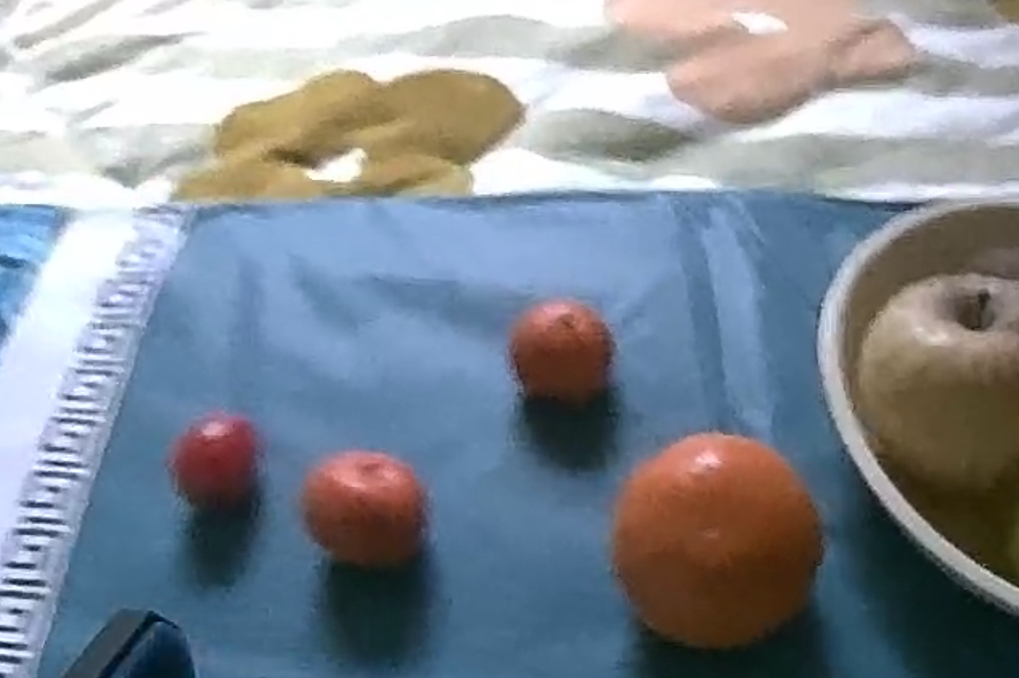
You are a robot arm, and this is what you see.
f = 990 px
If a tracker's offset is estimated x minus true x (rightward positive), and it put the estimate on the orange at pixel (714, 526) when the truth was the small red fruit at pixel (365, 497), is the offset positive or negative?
Positive
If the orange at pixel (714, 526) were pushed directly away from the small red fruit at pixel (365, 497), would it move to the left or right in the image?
Right
